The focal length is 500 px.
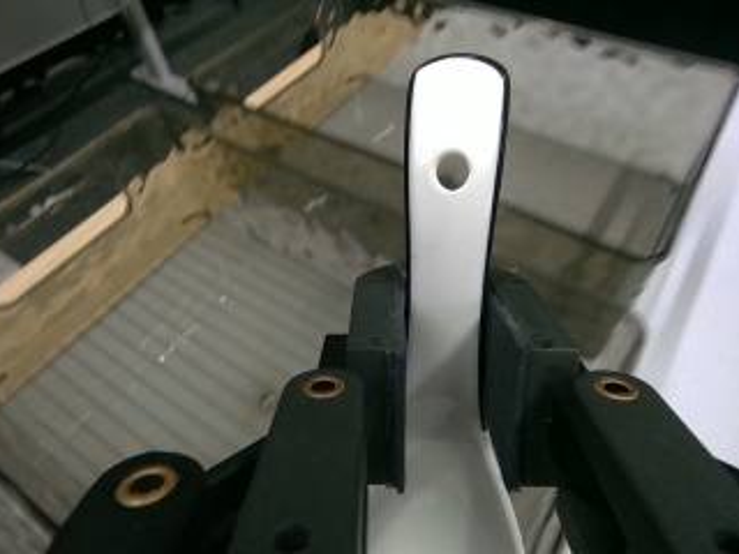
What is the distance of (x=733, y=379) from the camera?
0.224 meters

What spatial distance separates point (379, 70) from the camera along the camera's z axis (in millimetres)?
386

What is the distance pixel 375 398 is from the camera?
2.98 inches

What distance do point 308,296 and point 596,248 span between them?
15.0 centimetres

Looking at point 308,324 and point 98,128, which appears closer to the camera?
point 308,324

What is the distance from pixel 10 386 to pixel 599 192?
340 millimetres

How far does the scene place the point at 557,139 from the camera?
33.4 cm

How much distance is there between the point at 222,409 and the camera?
0.782 feet

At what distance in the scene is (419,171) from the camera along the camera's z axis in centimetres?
9.4

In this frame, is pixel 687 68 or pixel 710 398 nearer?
pixel 710 398

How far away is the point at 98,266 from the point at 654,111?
1.073ft

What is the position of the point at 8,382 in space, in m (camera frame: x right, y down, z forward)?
(-0.179, 0.052, 0.255)

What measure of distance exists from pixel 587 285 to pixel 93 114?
1727 millimetres

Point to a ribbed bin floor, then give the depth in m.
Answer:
(195, 347), 0.260 m

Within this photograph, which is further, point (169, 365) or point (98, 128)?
point (98, 128)

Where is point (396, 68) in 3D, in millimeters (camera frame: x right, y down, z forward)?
(20, -157, 374)

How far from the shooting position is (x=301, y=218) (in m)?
0.259

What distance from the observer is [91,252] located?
0.269 metres
